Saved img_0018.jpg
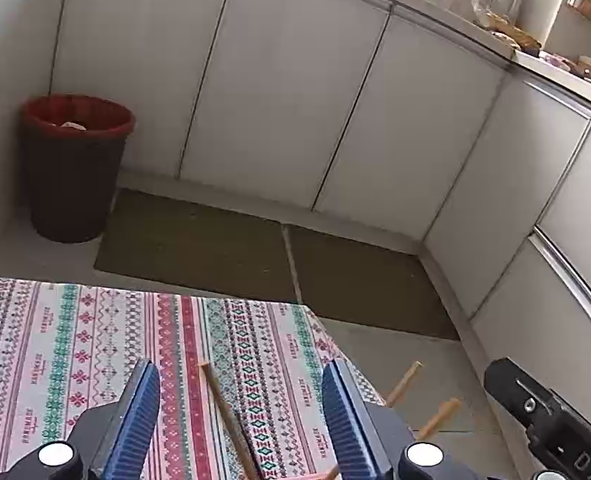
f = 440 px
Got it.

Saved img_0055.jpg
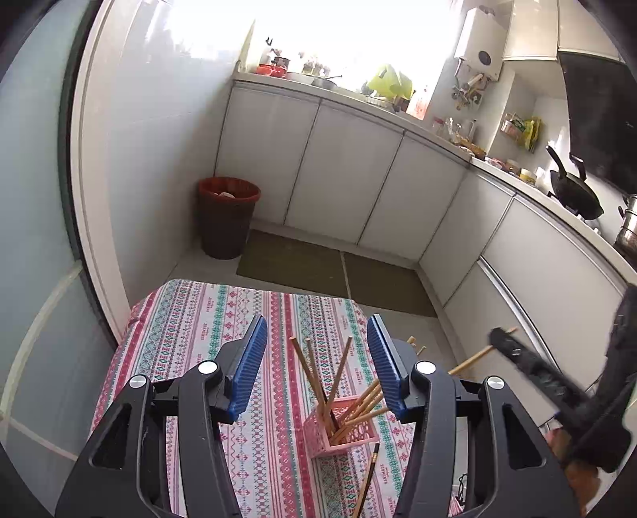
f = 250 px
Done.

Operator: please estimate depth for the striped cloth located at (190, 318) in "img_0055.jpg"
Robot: 0.44 m
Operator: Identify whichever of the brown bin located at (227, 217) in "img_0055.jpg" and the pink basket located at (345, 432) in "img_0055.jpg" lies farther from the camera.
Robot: the brown bin
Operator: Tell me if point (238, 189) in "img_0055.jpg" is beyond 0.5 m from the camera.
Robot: yes
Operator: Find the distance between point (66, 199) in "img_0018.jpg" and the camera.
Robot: 0.88 m
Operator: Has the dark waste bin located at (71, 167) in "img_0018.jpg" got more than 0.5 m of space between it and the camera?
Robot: yes
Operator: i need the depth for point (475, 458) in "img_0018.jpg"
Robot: 0.83 m
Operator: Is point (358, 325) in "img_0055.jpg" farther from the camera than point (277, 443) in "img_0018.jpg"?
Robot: yes
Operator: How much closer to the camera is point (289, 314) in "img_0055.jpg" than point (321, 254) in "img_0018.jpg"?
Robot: 0.77 m
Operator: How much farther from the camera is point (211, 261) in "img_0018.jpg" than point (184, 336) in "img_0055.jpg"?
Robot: 0.69 m
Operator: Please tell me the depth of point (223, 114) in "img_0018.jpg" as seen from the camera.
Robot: 1.11 m
